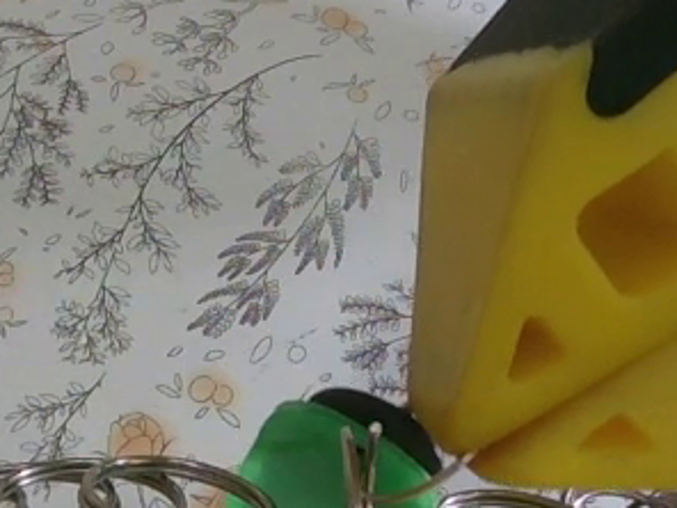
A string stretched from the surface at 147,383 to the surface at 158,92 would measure 117 millimeters.
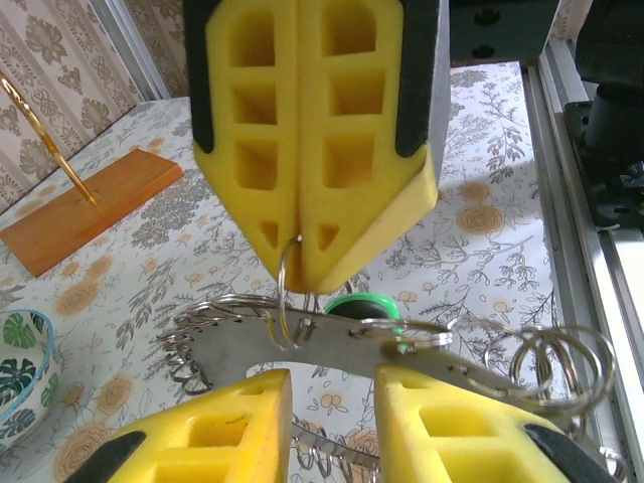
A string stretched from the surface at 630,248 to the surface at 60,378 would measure 467 millimeters.
